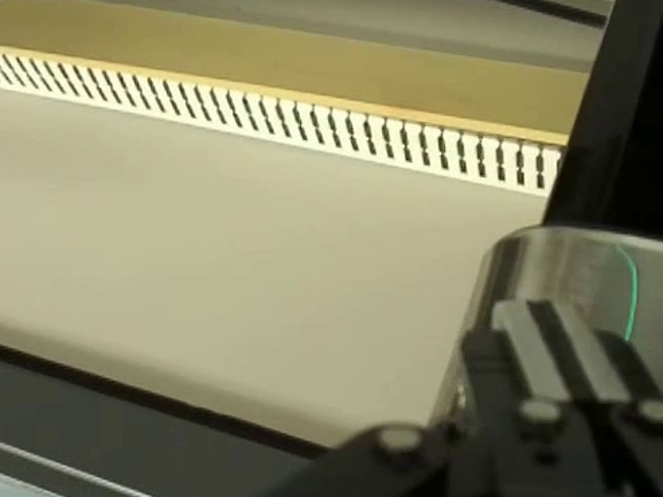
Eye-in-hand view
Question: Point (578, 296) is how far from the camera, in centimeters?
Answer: 19.8 cm

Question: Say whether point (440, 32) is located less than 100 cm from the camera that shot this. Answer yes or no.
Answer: yes

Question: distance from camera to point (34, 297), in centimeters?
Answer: 75.9 cm

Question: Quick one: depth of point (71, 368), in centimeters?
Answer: 72.7 cm

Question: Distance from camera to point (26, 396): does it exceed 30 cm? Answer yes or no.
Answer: yes

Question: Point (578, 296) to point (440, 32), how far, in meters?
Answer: 0.521 m

